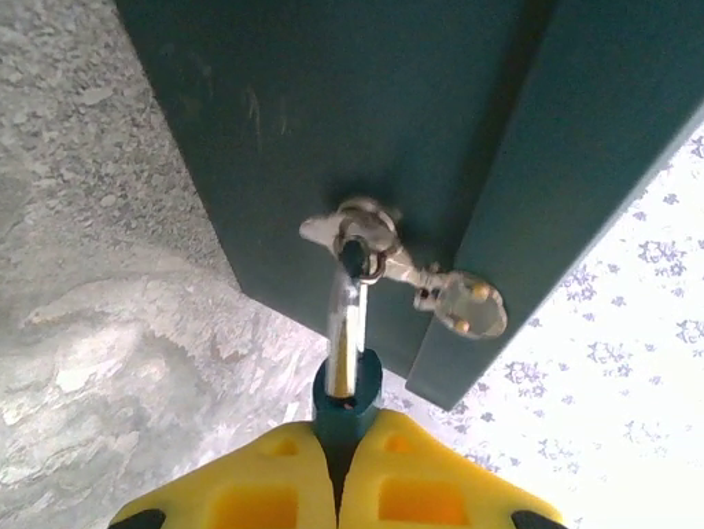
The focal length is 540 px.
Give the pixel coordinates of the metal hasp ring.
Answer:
[362,227]

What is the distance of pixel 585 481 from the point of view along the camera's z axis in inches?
23.09

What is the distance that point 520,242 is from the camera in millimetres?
70

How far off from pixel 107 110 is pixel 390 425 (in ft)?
0.22

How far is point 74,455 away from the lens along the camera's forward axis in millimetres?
124

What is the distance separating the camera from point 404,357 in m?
0.13

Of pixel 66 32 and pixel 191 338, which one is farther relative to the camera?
pixel 191 338

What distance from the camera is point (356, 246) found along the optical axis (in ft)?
0.27

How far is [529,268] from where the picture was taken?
0.243 feet

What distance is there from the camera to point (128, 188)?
0.10 metres

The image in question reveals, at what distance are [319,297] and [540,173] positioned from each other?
82 millimetres

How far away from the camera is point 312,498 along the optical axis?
0.217ft

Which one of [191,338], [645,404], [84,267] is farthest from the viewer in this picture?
[645,404]

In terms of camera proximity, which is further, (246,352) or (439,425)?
(439,425)

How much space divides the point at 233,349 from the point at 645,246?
0.51 m

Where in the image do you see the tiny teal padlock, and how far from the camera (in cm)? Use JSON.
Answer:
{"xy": [343, 406], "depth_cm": 8.4}

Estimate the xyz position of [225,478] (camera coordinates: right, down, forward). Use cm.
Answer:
(-1.7, 2.8, 7.0)

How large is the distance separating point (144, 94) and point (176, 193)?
27mm

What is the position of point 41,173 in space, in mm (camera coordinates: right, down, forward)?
(-47, -14, 79)
